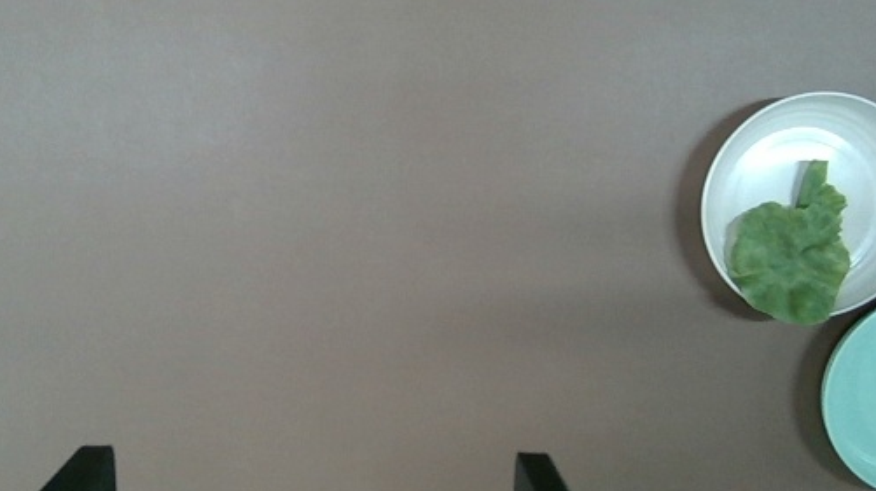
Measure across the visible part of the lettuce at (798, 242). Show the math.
Actual size ≈ 9.0 cm
Opposite edges: (735, 242), (843, 242)
Size in pixels = 843 - 735 = 108 px
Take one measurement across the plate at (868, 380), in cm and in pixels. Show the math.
Actual size ≈ 15.4 cm
Opposite edges: (867, 317), (867, 483)
Size in pixels = 483 - 317 = 166 px
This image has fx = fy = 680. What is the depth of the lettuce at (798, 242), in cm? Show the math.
Distance = focal length · actual size / size in pixels = 680 · 9.0 / 108 = 56.7 cm
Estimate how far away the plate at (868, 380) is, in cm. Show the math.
Distance = focal length · actual size / size in pixels = 680 · 15.4 / 166 = 63.1 cm
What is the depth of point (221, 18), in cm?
59.8
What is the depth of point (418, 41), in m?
0.598
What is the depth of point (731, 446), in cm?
63.5
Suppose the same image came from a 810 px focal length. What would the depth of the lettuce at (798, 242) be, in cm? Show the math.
Distance = focal length · actual size / size in pixels = 810 · 9.0 / 108 = 67.5 cm
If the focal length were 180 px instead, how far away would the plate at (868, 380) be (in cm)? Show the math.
Distance = focal length · actual size / size in pixels = 180 · 15.4 / 166 = 16.7 cm
